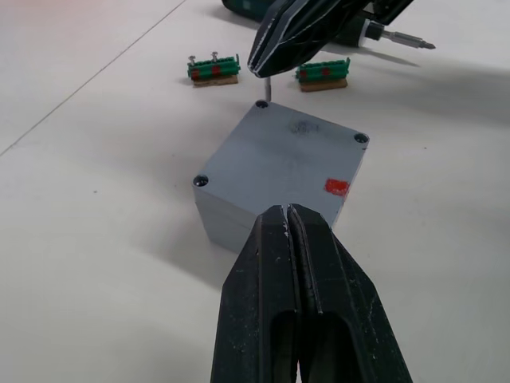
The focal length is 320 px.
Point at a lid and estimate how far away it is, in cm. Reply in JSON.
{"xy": [290, 156], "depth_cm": 17.2}
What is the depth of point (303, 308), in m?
0.06
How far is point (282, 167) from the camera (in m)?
0.17
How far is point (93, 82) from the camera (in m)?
0.31
